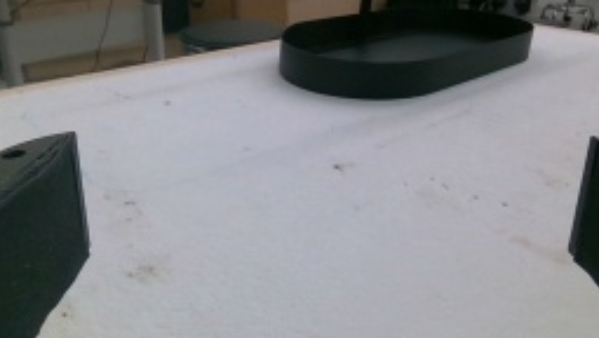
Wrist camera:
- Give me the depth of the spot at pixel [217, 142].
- 0.318 m
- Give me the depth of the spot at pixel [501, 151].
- 0.319 m
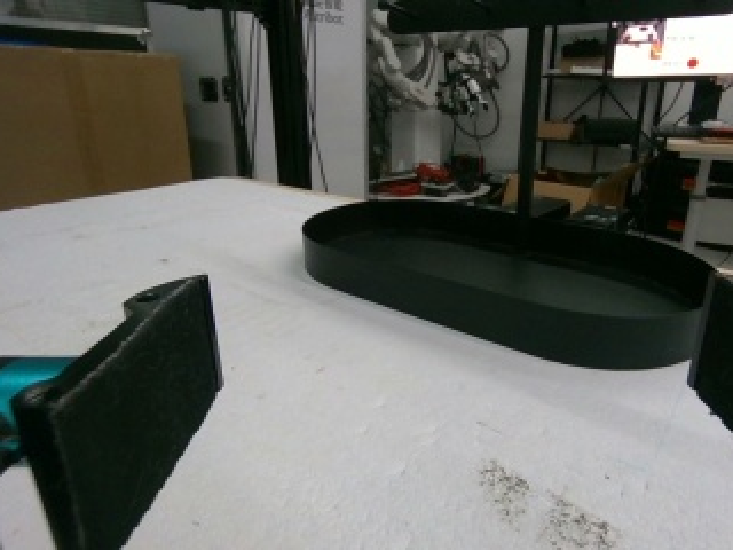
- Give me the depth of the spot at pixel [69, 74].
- 1.762 m
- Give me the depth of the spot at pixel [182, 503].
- 0.177 m
